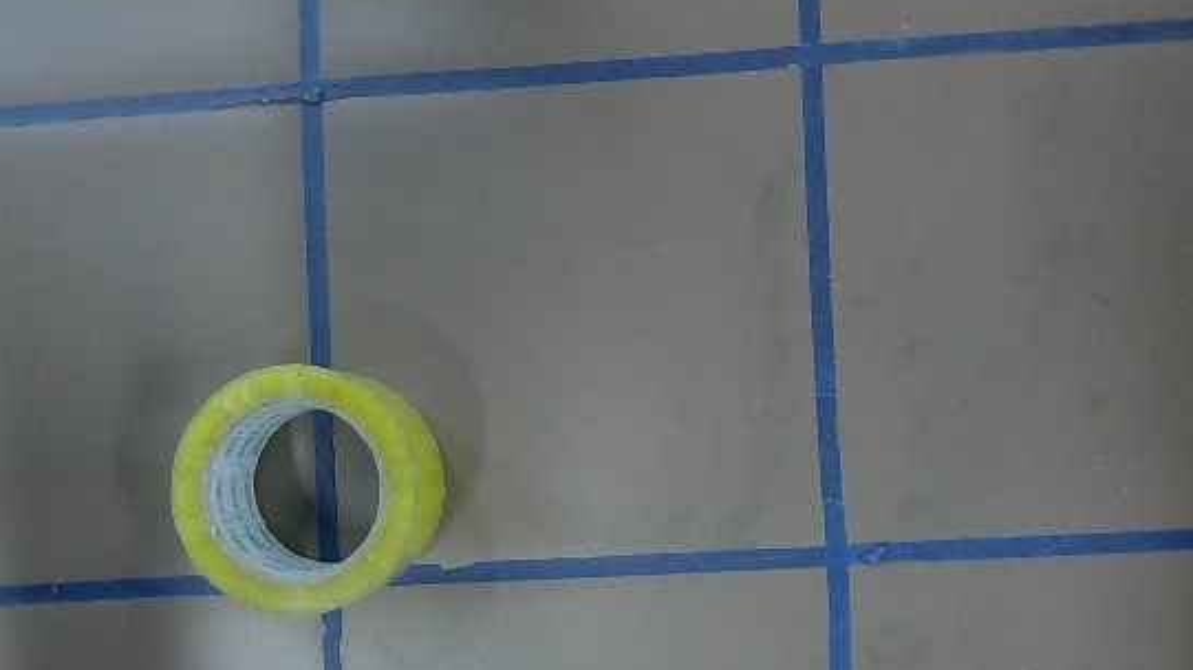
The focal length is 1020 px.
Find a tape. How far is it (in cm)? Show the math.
Position in the image: (223, 532)
Endpoints: (176, 466), (440, 518)
Apparent span = √((440 − 176)² + (518 − 466)²) = 269 px
Physical span ≈ 11.6 cm
Distance from the camera = focal length × physical span / apparent span = 1020 × 11.6 / 269 = 44.0 cm
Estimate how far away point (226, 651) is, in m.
0.50
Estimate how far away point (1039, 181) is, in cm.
47.4
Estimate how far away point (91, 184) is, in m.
0.50
